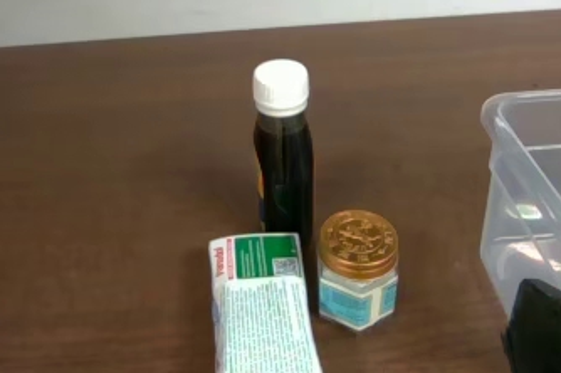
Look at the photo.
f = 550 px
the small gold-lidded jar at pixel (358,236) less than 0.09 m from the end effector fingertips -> No
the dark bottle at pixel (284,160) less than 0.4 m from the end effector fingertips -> Yes
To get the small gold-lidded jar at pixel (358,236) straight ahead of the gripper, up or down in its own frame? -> Down
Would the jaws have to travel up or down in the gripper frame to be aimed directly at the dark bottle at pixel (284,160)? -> Down
